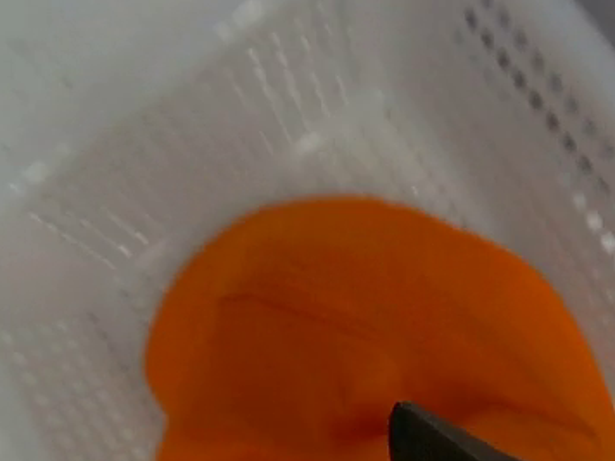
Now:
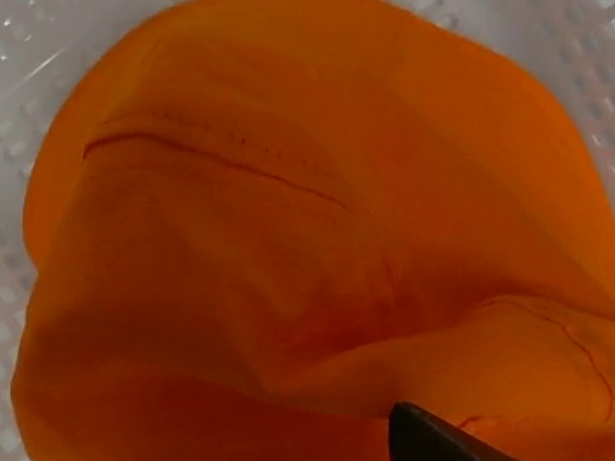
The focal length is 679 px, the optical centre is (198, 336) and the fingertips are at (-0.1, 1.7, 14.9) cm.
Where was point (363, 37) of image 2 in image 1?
[394, 235]
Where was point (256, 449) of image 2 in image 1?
out of view
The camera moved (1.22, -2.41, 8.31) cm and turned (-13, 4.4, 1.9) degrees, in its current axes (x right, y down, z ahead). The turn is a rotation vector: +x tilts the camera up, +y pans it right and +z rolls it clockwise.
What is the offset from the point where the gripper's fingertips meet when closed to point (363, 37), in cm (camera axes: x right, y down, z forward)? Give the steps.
In image 1: (394, 235)
Lens distortion: small, but the parallax is too slight for a reliable depth
Depth by eye ≈ 20.8 cm
Right of the camera = (x − centre x) × depth ÷ focal length = (363 − 198) × 20.8 ÷ 679 = 5.1 cm
Down from the camera = (y − centre y) × depth ÷ focal length = (37 − 336) × 20.8 ÷ 679 = -9.2 cm
Offset = (right, down, depth) − fingertips = (5.1, -9.2, 20.8) − (-0.1, 1.7, 14.9) = (5.2, -10.9, 5.9) cm
Between the fingers? no
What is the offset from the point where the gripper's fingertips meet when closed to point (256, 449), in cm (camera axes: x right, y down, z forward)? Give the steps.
In image 1: out of view, so can't triangulate
Depth by eye ≈ 16.4 cm
Right of the camera = (x − centre x) × depth ÷ focal length = (256 − 198) × 16.4 ÷ 679 = 1.4 cm
Down from the camera = (y − centre y) × depth ÷ focal length = (449 − 336) × 16.4 ÷ 679 = 2.7 cm
Offset = (right, down, depth) − fingertips = (1.4, 2.7, 16.4) − (-0.1, 1.7, 14.9) = (1.5, 1.0, 1.5) cm
Between the fingers? no
